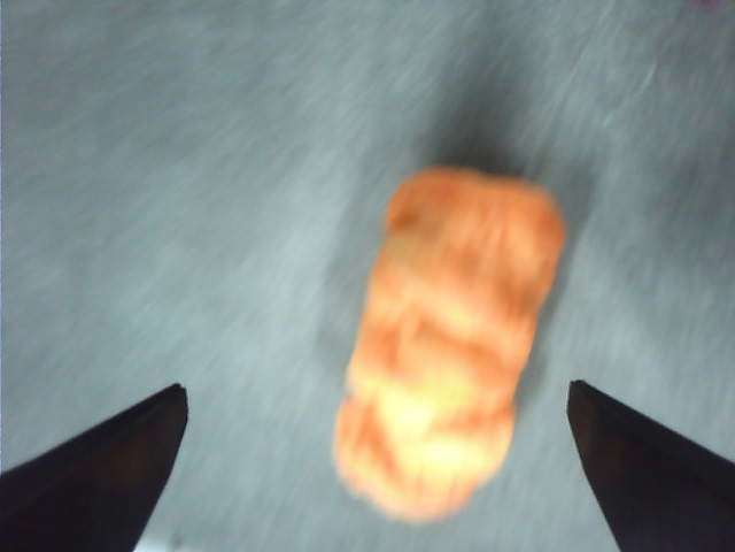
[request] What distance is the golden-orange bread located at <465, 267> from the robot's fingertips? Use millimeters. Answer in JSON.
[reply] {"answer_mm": 53}
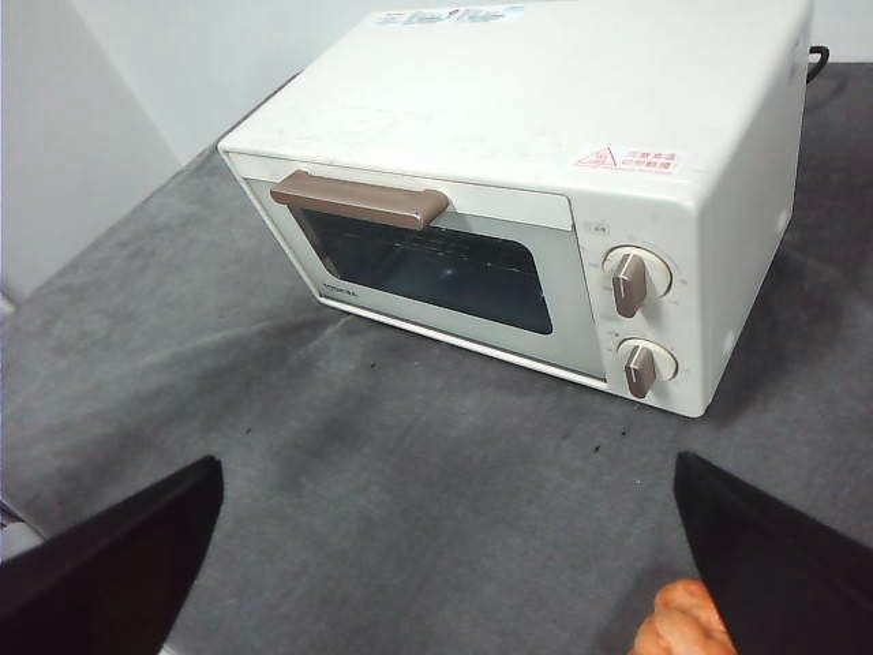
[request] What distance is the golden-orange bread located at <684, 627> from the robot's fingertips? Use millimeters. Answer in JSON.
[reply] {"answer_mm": 254}
